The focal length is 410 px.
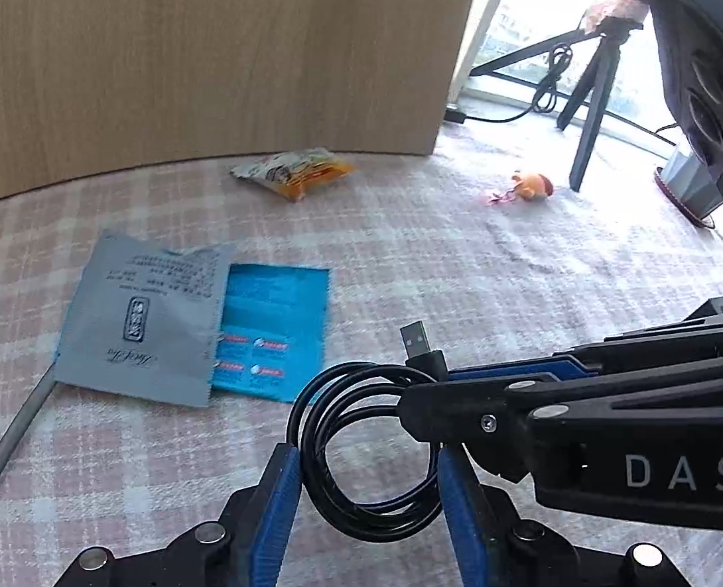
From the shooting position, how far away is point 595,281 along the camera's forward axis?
25.6 cm

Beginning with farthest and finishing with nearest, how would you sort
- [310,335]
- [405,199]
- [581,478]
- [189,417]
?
[405,199], [310,335], [189,417], [581,478]

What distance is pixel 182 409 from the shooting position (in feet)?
0.475

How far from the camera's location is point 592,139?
1.026 ft

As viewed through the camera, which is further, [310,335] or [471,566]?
[310,335]

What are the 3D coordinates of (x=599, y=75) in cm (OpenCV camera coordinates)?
(21.2, -20.9, 28.8)

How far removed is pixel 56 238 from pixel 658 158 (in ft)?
2.568

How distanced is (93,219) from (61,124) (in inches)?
2.71

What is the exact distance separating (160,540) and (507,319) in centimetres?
19.6

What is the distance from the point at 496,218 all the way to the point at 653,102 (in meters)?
0.527

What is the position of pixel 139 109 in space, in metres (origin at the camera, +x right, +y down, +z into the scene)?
(-0.130, -0.113, 0.199)

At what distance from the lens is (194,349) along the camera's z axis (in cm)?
14.4

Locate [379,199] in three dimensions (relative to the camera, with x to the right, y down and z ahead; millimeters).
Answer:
(11, -59, 248)

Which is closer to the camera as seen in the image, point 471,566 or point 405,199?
point 471,566

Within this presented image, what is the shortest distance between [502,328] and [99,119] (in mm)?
262

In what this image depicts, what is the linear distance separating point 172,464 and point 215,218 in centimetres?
13.0

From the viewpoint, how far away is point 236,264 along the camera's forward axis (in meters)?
0.179

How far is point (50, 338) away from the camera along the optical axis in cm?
14.7

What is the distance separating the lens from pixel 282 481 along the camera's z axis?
0.095m

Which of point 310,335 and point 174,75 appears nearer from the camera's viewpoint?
point 310,335

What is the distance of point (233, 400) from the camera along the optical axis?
0.152 meters

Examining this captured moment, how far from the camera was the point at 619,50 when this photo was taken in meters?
0.272

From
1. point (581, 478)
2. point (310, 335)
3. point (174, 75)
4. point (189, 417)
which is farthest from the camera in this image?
point (174, 75)
